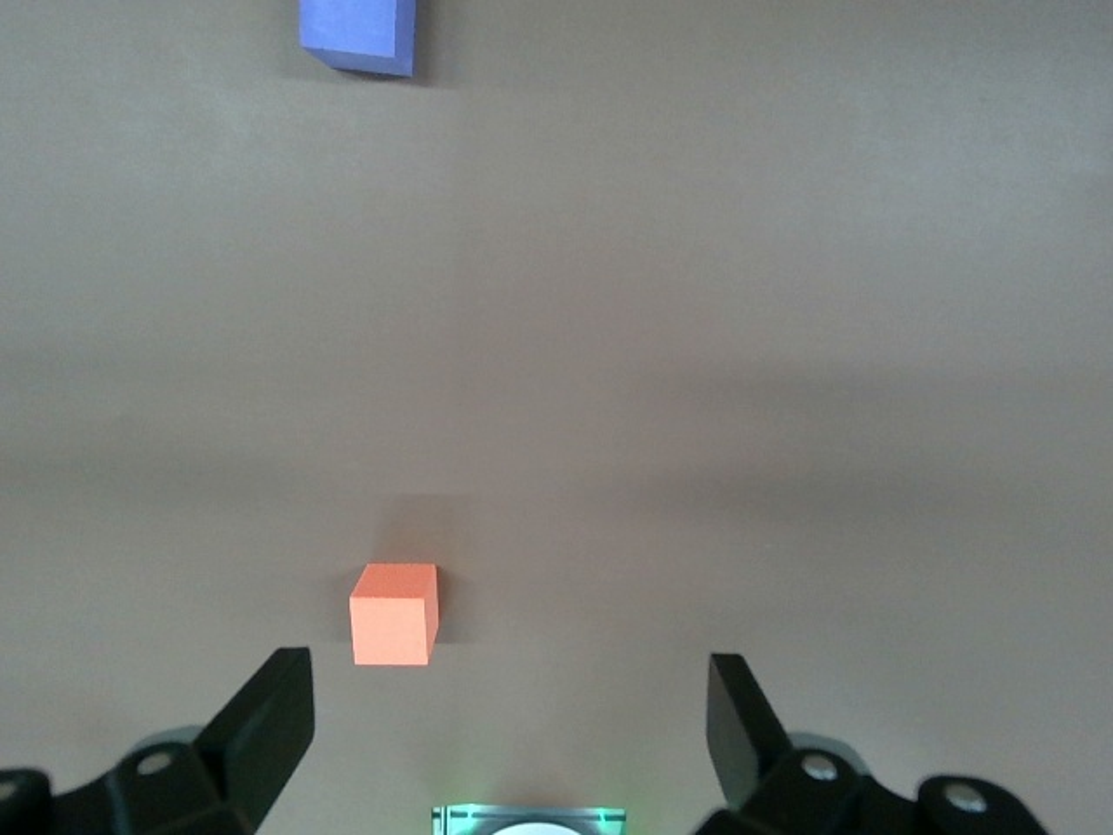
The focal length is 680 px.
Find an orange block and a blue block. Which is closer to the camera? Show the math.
Orange block: at (395, 618), depth ~ 54.2 cm
Blue block: at (366, 35), depth ~ 41.9 cm
Depths: 41.9 < 54.2
Closer to the camera: blue block
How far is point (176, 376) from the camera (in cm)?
53.7
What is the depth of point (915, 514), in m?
0.588
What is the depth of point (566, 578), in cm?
59.7
